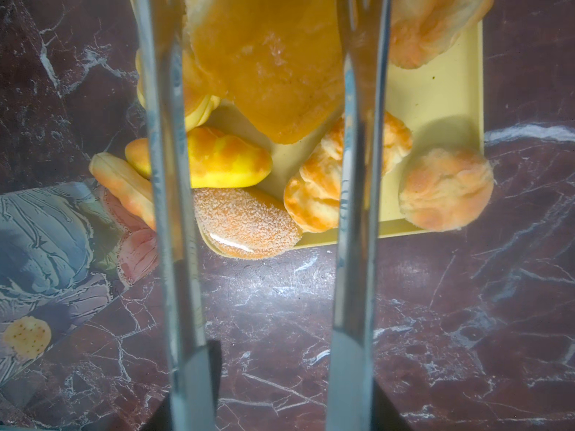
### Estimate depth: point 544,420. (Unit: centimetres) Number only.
29.0

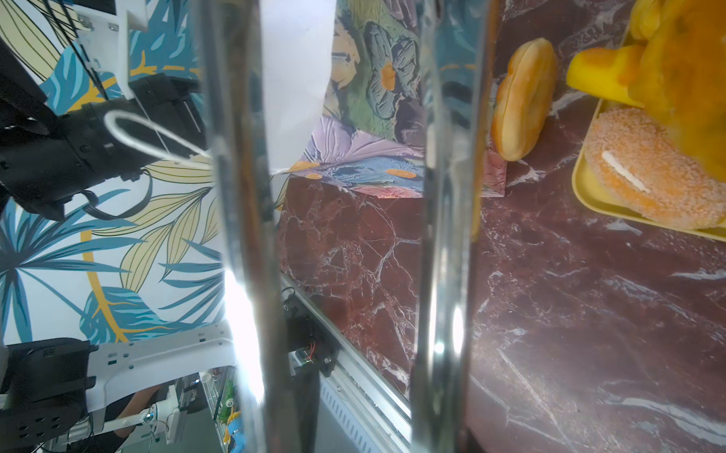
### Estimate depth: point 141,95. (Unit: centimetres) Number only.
22.7

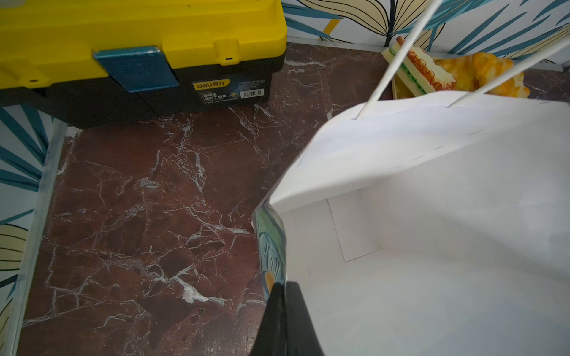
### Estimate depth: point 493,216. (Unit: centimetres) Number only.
17.2

